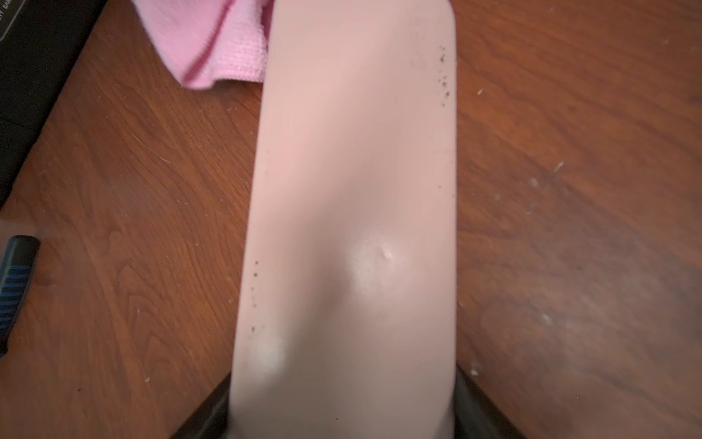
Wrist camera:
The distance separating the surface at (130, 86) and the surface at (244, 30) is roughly 15.3cm.
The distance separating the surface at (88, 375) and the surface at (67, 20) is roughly 30.8cm.
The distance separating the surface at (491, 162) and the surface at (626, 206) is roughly 4.6cm.
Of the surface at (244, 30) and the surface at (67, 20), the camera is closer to the surface at (244, 30).
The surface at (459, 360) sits 9.8cm from the camera.
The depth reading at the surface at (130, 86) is 21.7cm.
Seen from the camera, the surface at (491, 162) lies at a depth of 10.5cm.
